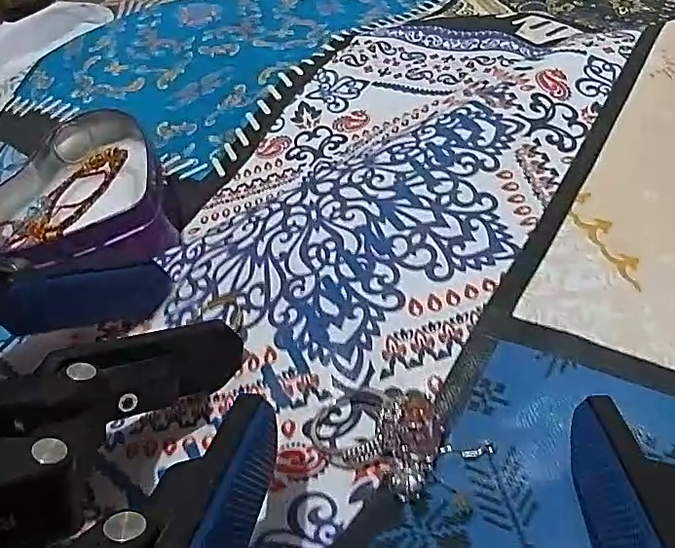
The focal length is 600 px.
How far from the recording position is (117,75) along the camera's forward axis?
0.341 metres

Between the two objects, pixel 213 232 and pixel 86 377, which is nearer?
pixel 86 377

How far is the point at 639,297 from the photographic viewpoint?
0.470ft

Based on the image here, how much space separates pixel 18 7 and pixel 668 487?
1.948m

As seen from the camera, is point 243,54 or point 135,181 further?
point 243,54

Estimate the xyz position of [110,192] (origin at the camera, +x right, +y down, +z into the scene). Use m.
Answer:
(-0.097, -0.034, 0.243)

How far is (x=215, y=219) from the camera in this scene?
0.846 ft

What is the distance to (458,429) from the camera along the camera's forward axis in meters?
0.131

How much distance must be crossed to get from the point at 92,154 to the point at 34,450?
211mm

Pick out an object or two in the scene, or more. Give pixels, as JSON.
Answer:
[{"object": "silver ornate ring", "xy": [383, 429]}]

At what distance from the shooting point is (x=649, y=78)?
8.09 inches

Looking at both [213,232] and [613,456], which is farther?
[213,232]

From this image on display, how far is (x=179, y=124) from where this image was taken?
1.042ft

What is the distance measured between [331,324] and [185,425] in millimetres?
47

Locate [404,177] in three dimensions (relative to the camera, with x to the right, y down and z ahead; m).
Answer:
(0.021, -0.030, 0.186)

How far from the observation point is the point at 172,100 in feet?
1.087

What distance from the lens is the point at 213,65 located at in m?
0.336

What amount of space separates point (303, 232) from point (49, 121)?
0.776ft
